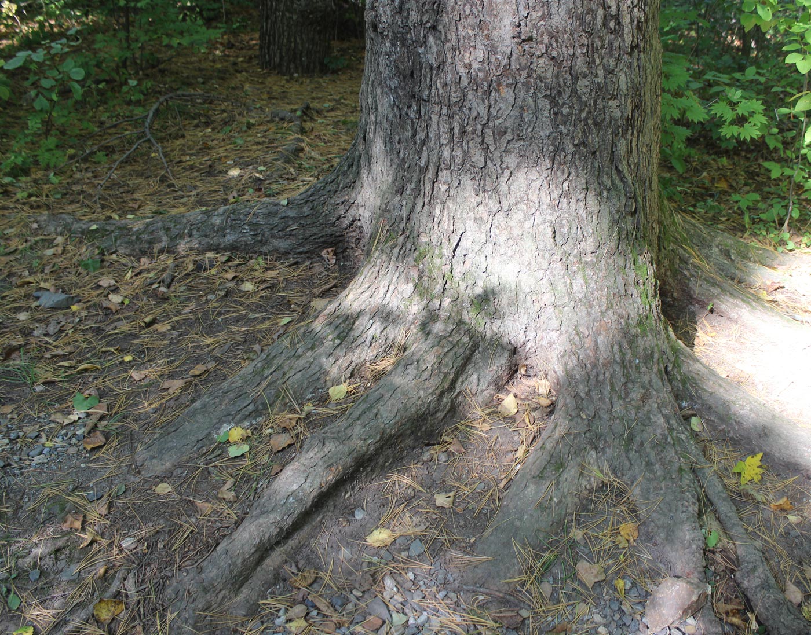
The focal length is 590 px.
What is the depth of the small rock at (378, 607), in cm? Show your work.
Endpoints: (371, 599), (389, 620)
Actual size ≈ 8.9 cm
Size in the image = √((389 − 371)² + (620 − 599)²) = 28 px
Depth = focal length × actual size / size in the image = 590 × 8.9 / 28 = 187.5 cm
